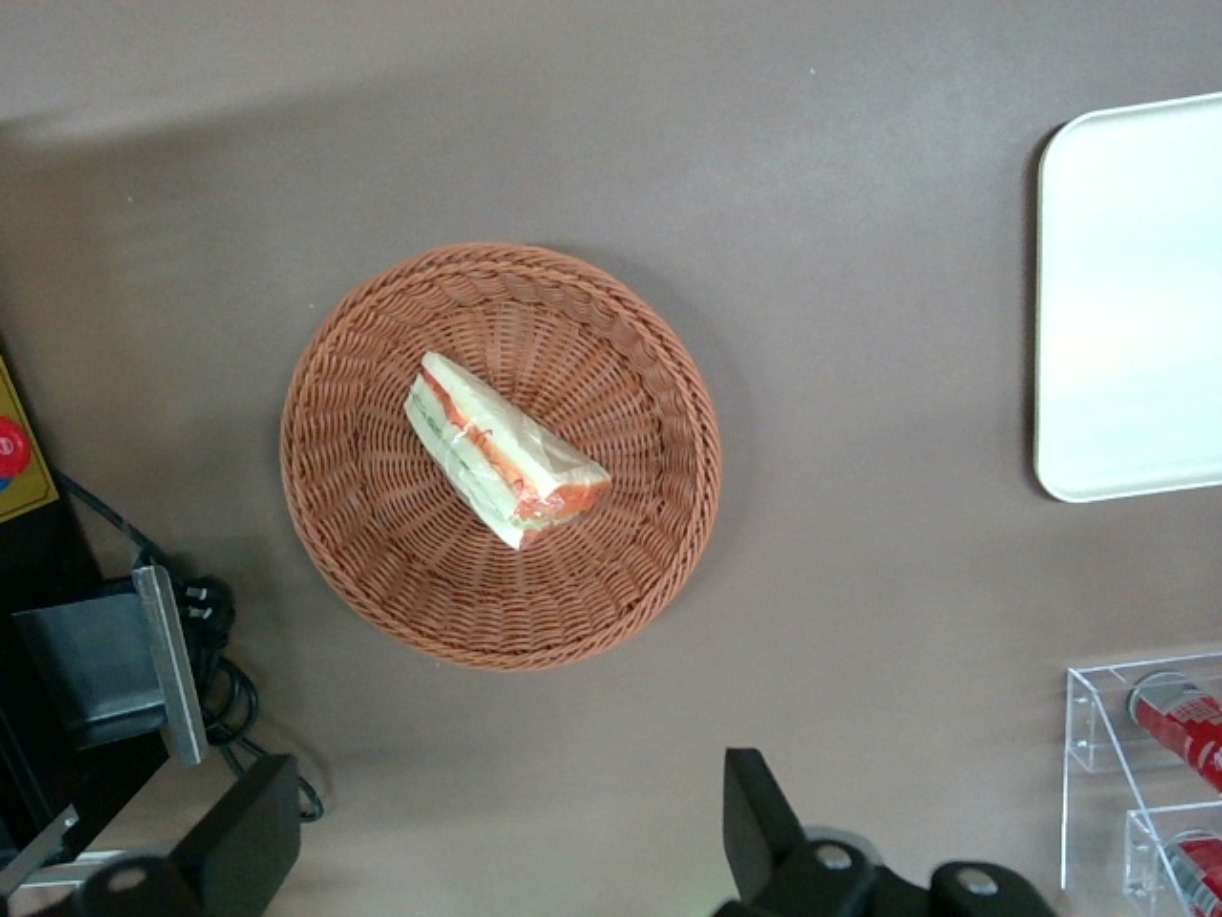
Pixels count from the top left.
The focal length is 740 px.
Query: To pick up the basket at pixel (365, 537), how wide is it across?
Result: The basket at pixel (365, 537) is approximately 11.4 inches in width.
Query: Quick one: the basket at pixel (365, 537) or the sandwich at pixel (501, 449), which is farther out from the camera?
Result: Comparing how far the sandwich at pixel (501, 449) and the basket at pixel (365, 537) are from the camera, the farther is the basket.
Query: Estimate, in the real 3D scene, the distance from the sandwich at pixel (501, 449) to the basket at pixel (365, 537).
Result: The estimated distance from the basket at pixel (365, 537) to the sandwich at pixel (501, 449) is 6.3 inches.
